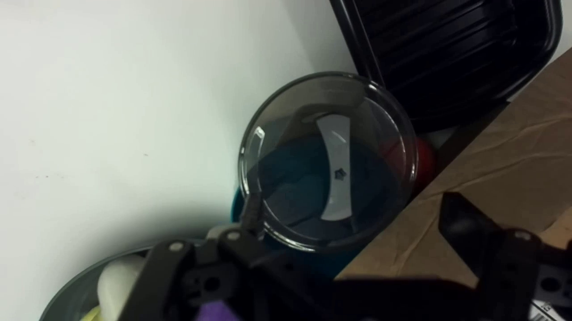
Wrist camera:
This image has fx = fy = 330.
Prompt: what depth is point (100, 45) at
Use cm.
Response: I'd estimate 23.5 centimeters.

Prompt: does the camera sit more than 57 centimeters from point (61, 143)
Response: nope

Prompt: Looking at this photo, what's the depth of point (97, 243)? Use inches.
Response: Estimated at 11.4 inches.

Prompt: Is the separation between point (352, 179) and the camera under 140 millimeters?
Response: nope

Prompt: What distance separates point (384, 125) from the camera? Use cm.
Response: Close to 19.5 centimeters.

